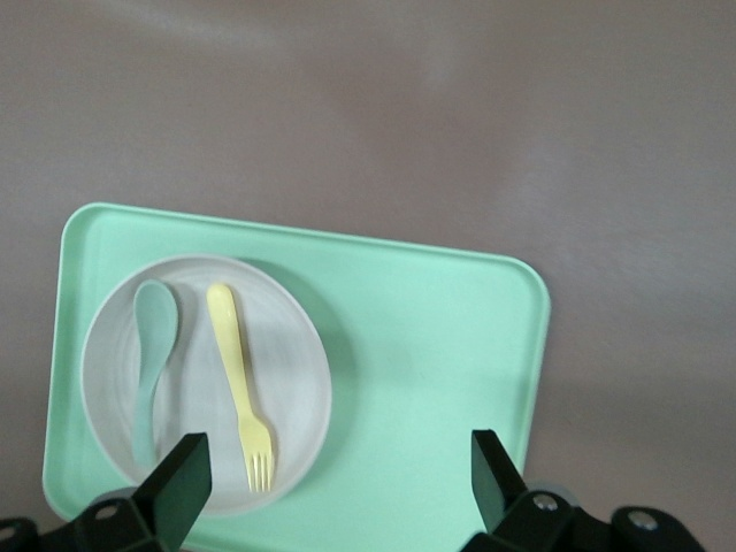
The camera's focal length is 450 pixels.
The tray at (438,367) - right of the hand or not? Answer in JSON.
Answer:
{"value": true}
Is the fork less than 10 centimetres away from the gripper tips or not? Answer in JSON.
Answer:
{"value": false}
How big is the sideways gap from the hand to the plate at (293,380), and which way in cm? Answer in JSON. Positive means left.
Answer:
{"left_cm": 4.7}
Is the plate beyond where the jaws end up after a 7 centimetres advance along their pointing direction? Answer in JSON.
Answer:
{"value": true}
